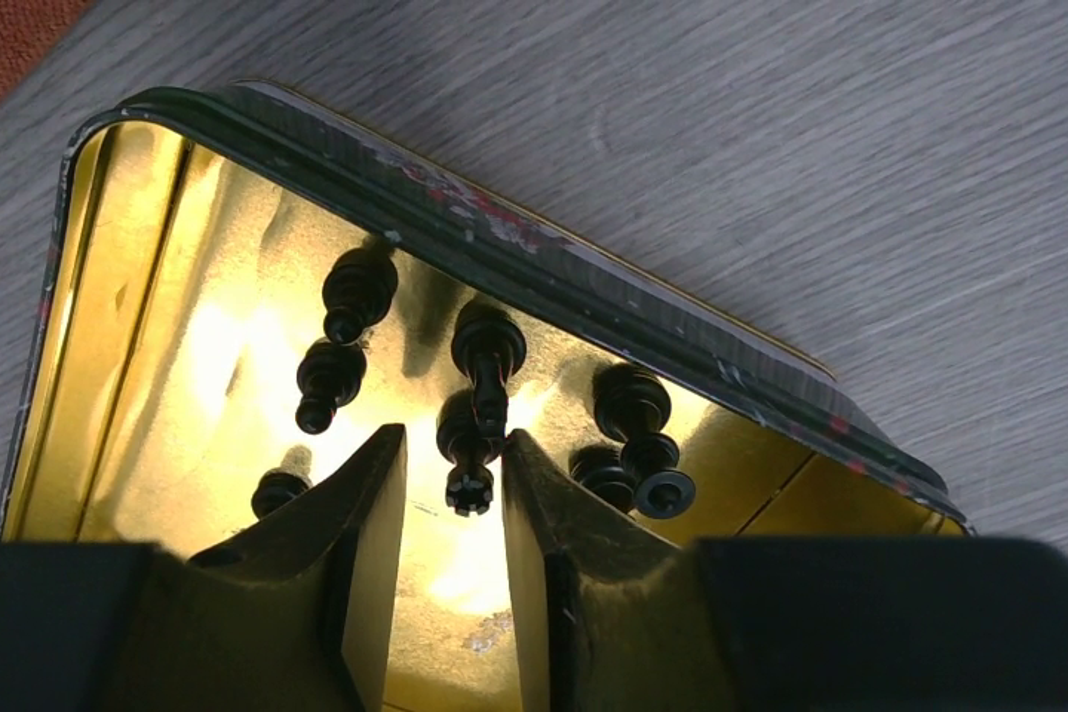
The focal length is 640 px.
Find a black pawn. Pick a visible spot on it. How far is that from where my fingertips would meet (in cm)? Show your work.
Where the fingertips would meet: at (449, 441), depth: about 14.9 cm
Black pawn: at (333, 367), depth: about 15.2 cm
Forward = object depth - fingertip depth = 15.2 - 14.9 = 0.3 cm
Right of the fingertips: about -2.8 cm
Down from the fingertips: about -1.7 cm
Distance = sqrt(forward^2 + right^2 + down^2) = sqrt(0.3^2 + (-2.8)^2 + (-1.7)^2) = 3.3 cm
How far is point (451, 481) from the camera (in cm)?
14.6
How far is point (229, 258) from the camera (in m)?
0.15
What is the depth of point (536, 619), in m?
0.08
